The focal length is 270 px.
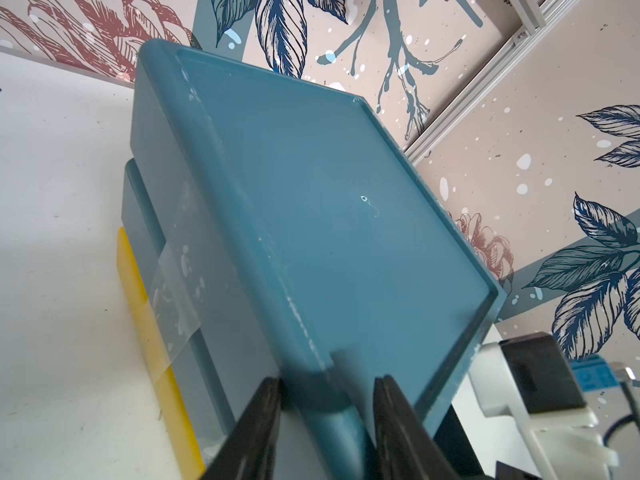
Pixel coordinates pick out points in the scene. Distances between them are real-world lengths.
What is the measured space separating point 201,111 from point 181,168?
0.03m

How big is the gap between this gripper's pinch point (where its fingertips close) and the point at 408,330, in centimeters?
6.4

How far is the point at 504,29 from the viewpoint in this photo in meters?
0.64

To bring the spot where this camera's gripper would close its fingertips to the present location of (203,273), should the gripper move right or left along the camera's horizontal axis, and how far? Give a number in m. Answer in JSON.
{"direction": "left", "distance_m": 0.056}

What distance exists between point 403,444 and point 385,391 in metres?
0.02

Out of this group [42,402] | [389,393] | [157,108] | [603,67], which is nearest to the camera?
[389,393]

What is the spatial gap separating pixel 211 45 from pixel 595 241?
2.758 ft

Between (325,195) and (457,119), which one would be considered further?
(457,119)

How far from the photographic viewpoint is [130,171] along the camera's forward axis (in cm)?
18.5

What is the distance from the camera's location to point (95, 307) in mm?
257

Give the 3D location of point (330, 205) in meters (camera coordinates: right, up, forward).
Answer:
(0.006, 0.019, 0.156)

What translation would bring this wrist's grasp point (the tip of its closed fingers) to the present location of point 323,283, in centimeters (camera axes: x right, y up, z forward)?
(-0.2, 3.0, 3.0)

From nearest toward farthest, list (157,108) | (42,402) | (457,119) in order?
1. (157,108)
2. (42,402)
3. (457,119)

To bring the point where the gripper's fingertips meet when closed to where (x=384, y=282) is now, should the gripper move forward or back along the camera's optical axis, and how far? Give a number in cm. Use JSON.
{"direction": "forward", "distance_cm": 5.5}

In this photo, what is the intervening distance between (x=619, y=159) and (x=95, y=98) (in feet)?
3.05

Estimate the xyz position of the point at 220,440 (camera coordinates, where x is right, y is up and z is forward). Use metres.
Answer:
(-0.053, -0.100, 0.147)

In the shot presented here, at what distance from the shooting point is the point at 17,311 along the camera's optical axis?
22.9cm

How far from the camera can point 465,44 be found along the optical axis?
650mm

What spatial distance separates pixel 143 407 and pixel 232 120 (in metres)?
0.24

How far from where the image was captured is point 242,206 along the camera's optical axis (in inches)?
4.30

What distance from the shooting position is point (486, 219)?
0.72 meters

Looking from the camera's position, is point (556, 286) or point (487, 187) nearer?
point (556, 286)

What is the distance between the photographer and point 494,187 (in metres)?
0.70

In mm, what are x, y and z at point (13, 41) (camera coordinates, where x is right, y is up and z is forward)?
(-410, 249, 368)

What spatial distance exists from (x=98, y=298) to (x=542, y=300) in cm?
83.4

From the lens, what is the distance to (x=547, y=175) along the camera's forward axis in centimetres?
61.6

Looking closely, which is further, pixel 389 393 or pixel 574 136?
pixel 574 136
